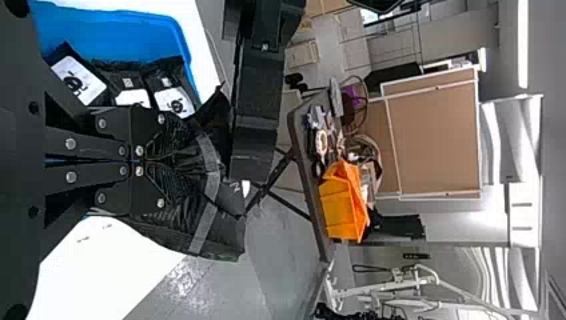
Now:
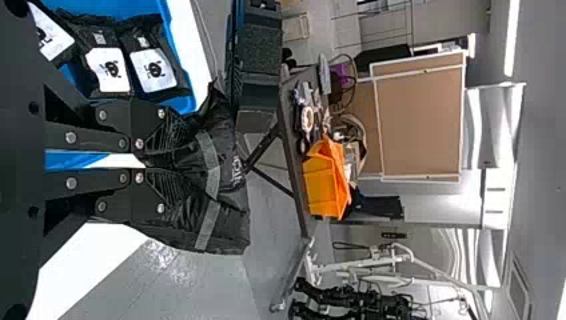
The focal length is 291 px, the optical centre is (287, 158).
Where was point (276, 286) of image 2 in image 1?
[297, 312]
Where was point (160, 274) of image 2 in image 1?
[180, 302]
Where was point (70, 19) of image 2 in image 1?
[102, 67]
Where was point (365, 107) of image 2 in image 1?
[378, 126]
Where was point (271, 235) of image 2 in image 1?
[289, 259]
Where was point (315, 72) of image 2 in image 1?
[327, 95]
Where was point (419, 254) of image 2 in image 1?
[445, 275]
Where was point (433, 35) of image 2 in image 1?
[442, 52]
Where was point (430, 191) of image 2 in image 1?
[451, 208]
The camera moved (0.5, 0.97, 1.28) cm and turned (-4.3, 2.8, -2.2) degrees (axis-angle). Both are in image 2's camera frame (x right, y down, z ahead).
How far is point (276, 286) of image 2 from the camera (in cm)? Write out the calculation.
Match in image 1: (297, 312)
Lens distortion: small
Without the rotation = (297, 312) rotated by (4.3, -2.8, 2.2) degrees = (277, 285)
Shift in x = 277 − 276 = 1 px, too small to triangulate
Depth ≈ 275.9 cm
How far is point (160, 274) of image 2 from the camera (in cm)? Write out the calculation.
Match in image 1: (180, 302)
Lens distortion: small
Without the rotation = (180, 302) rotated by (4.3, -2.8, 2.2) degrees = (162, 274)
Shift in x = 162 − 160 = 2 px, too small to triangulate
Depth ≈ 152.3 cm
